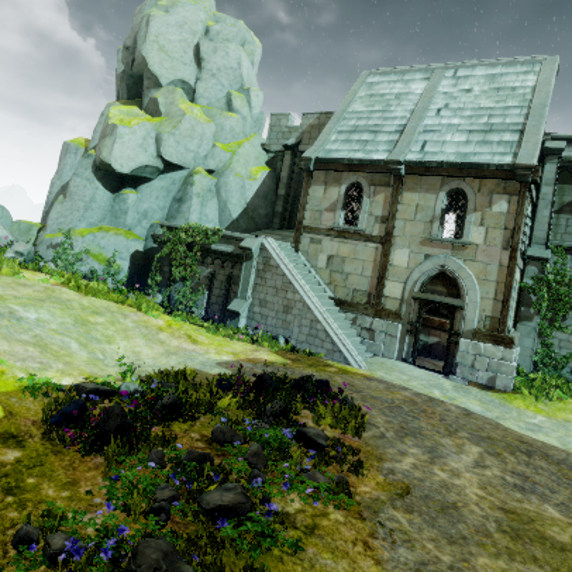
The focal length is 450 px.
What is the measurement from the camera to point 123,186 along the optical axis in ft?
73.0

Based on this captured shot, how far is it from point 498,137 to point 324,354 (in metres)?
10.2

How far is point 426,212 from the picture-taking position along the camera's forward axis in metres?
17.1

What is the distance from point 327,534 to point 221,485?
1370 mm

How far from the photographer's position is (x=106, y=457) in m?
6.09

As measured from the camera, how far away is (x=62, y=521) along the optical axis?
4658 mm

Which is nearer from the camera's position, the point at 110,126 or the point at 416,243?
the point at 416,243

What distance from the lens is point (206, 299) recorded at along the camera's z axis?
19.0 m

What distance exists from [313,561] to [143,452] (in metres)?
2.80

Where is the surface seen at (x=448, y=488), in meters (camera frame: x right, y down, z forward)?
(2.53, 3.12, 7.76)

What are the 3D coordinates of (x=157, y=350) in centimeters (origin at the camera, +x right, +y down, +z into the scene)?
(-363, 172, 1268)

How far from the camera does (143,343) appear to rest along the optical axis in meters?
12.6

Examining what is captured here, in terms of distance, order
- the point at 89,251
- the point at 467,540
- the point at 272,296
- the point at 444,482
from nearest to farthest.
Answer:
the point at 467,540 → the point at 444,482 → the point at 272,296 → the point at 89,251

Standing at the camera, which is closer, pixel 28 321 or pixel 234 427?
pixel 234 427

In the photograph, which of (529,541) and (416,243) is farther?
(416,243)

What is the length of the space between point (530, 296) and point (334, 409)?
12.6m

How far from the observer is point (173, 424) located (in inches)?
310

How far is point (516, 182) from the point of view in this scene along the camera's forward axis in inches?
617

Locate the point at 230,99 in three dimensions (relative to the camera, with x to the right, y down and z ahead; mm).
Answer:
(-3322, -11103, 25343)

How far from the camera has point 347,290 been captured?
1854 centimetres

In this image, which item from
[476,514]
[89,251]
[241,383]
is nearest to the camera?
[476,514]

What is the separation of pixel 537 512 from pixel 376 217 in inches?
473

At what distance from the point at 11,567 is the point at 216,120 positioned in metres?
23.4
